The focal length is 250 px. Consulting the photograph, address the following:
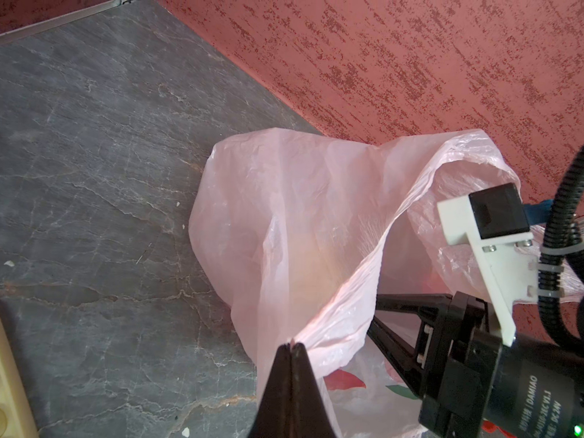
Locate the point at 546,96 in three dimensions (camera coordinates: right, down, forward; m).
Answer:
(0.511, -0.231, 0.494)

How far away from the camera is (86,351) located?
194 mm

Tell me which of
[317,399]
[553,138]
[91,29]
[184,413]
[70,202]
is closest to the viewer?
[317,399]

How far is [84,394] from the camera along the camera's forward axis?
0.600 ft

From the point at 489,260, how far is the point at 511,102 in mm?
546

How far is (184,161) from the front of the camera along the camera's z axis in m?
0.332

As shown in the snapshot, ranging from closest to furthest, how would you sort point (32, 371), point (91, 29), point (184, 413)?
point (32, 371) < point (184, 413) < point (91, 29)

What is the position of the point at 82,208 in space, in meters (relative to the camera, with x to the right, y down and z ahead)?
(-0.204, -0.009, 0.238)

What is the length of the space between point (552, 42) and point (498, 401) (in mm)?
597

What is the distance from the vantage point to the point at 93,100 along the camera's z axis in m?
0.298

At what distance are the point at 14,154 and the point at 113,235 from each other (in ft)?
0.360

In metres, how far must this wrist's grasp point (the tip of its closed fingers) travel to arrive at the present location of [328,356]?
0.028

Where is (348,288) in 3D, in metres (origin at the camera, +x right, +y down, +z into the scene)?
(0.027, 0.031, 0.118)

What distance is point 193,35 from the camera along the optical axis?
486 millimetres

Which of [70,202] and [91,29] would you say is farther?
[91,29]

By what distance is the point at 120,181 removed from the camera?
0.271m

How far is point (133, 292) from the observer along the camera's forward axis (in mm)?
230

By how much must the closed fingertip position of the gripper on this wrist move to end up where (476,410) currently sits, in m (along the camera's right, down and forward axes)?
(0.101, 0.046, 0.039)

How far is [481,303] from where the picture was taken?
0.570 ft

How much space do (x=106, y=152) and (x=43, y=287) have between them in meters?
0.146

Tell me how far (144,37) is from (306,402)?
1.741 feet

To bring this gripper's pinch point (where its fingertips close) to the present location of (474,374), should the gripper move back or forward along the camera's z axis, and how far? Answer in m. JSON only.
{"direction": "forward", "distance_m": 0.044}

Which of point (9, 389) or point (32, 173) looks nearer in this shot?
point (9, 389)

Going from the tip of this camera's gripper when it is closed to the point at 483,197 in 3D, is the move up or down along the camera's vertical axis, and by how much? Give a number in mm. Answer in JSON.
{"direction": "up", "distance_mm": 64}

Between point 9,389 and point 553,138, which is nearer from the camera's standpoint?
point 9,389

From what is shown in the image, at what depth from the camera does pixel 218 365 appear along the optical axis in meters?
0.241

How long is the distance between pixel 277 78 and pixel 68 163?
1.443 ft
